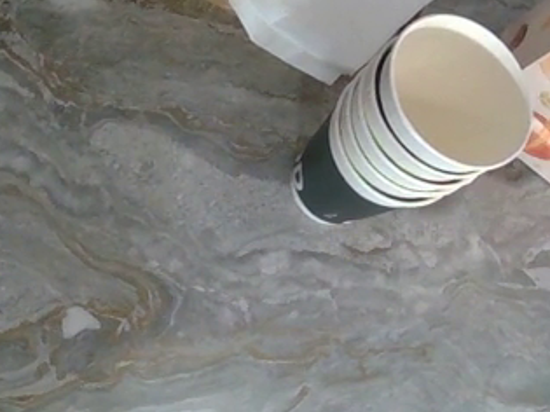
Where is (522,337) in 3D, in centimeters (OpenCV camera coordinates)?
(19.6, 10.4, 53.4)

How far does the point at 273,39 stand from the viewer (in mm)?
477

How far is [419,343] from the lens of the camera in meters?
0.503

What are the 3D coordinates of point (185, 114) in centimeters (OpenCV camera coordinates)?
(-6.2, -6.5, 48.7)

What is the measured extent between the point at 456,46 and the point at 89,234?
253 mm

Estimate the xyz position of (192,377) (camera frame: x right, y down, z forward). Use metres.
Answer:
(-0.051, 0.108, 0.443)

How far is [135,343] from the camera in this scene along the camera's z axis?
437mm

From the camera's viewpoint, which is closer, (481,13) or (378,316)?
(378,316)

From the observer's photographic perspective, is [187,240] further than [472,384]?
No

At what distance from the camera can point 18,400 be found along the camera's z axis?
40.8 cm

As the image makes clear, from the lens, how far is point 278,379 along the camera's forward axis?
0.461 meters

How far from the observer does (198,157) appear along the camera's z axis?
482 millimetres

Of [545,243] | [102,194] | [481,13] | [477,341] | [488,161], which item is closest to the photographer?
[488,161]

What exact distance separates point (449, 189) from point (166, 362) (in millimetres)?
206

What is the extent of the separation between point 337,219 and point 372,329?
0.277 feet

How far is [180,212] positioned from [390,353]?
17.9cm

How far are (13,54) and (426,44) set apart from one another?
0.886 feet

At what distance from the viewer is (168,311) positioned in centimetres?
44.8

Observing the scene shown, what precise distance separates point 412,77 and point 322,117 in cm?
13.8

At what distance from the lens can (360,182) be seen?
1.300ft

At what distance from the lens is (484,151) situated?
0.363 metres

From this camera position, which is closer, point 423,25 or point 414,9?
point 423,25

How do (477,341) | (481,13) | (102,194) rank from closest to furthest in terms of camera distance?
(102,194) < (477,341) < (481,13)
